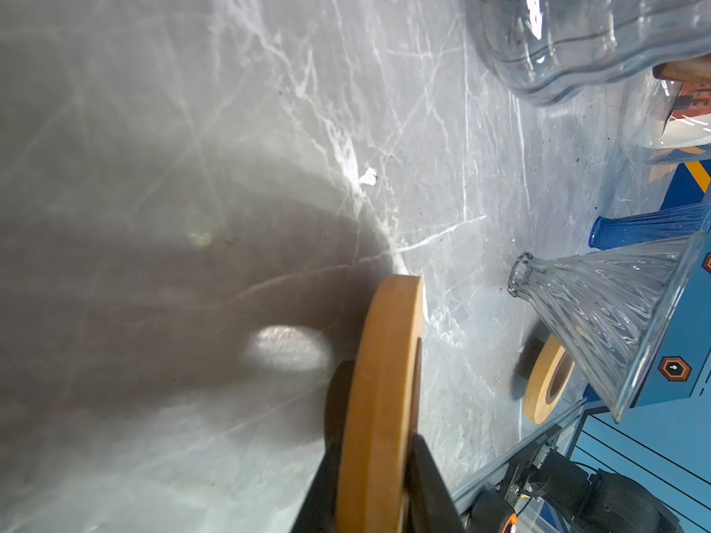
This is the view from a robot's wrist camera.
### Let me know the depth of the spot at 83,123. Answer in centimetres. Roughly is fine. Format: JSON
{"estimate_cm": 7}

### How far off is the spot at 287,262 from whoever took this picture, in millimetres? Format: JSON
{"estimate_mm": 109}

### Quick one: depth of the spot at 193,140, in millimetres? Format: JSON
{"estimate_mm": 82}

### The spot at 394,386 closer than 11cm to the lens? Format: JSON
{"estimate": true}

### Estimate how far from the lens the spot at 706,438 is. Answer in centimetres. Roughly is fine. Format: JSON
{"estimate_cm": 55}

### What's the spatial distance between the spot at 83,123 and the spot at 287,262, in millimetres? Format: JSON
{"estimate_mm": 57}

